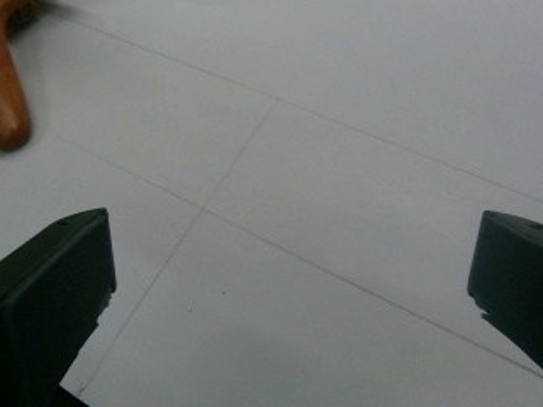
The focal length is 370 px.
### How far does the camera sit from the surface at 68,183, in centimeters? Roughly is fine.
21 centimeters

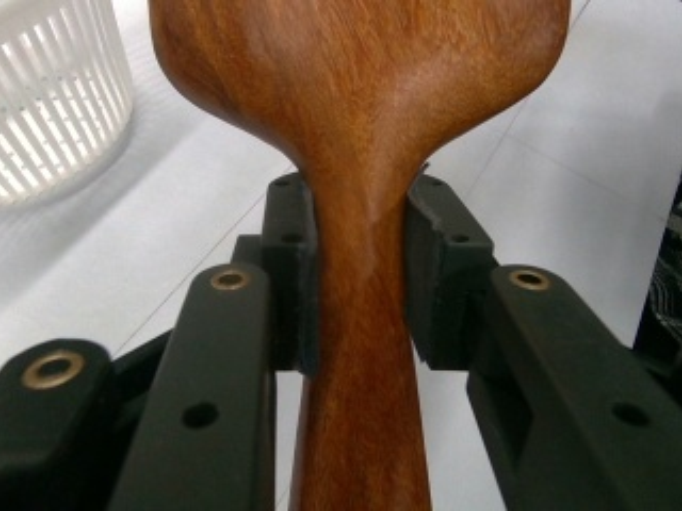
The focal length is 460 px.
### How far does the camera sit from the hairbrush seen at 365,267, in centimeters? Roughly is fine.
9 centimeters

